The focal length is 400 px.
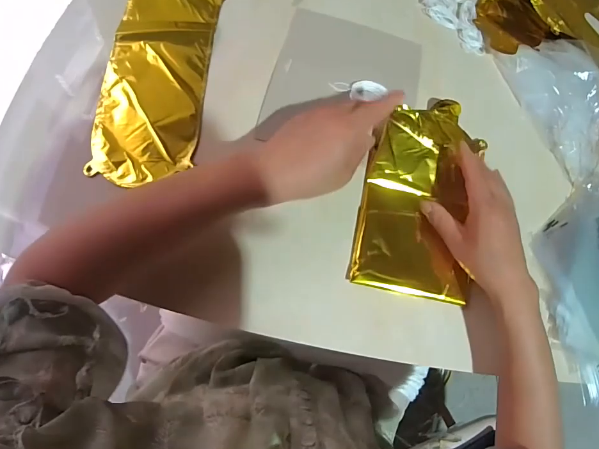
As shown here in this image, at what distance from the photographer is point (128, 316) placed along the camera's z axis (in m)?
1.06

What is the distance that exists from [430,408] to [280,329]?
987mm

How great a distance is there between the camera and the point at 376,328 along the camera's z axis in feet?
1.23

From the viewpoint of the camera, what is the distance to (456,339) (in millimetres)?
379

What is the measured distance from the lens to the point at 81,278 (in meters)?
0.28

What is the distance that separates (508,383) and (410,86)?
35.1cm

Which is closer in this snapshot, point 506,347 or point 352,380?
point 506,347

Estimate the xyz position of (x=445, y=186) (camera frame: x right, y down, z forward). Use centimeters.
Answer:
(15.8, -4.3, 40.9)

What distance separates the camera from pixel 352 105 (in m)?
0.34

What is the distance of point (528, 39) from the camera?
1.574 feet

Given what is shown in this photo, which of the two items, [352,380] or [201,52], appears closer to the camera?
[201,52]

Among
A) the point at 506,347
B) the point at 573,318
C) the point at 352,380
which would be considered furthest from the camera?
the point at 352,380

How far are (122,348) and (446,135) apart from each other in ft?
1.30

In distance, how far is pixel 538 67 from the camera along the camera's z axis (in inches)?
17.41

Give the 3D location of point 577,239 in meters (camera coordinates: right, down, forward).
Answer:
(0.355, 0.016, 0.416)

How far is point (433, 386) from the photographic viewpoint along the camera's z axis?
1.12 m

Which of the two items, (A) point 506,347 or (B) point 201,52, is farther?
(B) point 201,52

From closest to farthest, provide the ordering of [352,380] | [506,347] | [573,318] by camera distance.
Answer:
1. [506,347]
2. [573,318]
3. [352,380]

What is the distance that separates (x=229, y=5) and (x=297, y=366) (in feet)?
1.61

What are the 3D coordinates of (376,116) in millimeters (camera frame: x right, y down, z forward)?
(69, -100, 350)

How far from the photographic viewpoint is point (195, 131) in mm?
389

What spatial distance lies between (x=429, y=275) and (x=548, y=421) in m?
0.21

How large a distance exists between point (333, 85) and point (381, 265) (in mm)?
205
